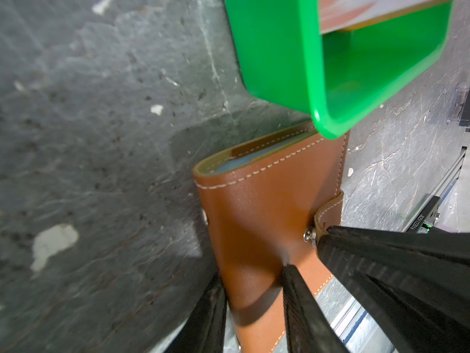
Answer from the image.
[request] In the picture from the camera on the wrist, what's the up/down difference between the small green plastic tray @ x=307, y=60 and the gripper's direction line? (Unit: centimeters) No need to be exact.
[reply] Up by 9 cm.
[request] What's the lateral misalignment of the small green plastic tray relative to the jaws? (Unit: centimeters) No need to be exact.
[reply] Right by 1 cm.
